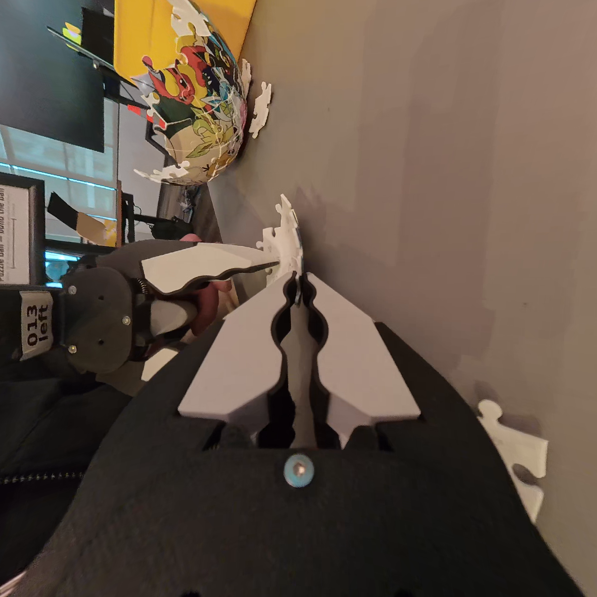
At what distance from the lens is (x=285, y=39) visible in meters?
0.185

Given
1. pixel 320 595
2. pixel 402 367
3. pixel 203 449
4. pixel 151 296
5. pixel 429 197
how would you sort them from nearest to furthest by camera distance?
pixel 320 595
pixel 203 449
pixel 402 367
pixel 429 197
pixel 151 296

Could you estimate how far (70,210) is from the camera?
7.145 feet

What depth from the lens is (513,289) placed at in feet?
0.251

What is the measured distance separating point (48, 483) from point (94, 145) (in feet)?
12.832

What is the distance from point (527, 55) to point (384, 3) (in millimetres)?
82

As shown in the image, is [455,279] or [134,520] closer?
[134,520]

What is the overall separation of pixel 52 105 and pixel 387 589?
4010 millimetres

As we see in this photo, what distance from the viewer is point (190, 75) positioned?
6.40 inches

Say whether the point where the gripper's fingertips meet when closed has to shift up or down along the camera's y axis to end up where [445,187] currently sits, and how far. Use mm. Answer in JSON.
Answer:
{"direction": "up", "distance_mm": 27}

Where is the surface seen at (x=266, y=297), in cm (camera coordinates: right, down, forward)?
(-1.4, 0.0, 10.8)

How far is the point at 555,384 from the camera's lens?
0.069 m

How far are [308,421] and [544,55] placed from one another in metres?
0.179

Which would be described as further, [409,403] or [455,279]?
[455,279]

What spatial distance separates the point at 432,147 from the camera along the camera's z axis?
9.7cm

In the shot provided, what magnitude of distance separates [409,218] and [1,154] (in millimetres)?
6101

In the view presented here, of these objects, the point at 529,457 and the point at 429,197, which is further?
the point at 429,197

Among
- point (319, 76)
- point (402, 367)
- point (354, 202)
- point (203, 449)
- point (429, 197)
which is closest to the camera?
point (203, 449)

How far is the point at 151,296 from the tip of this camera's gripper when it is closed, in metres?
0.110

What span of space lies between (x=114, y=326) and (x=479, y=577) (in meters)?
0.202

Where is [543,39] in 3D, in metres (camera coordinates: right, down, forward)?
(0.071, -0.075, 0.072)

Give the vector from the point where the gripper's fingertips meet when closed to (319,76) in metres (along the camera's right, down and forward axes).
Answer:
(0.012, -0.121, 0.001)

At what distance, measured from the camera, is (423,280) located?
9.9 cm

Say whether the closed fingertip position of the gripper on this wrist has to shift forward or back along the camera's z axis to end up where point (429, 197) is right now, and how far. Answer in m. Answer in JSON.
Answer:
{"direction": "back", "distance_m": 0.055}

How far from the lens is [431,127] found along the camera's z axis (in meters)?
0.098

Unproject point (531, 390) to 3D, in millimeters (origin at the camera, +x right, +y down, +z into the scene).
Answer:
(68, 27, 73)

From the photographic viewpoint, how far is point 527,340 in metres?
0.074
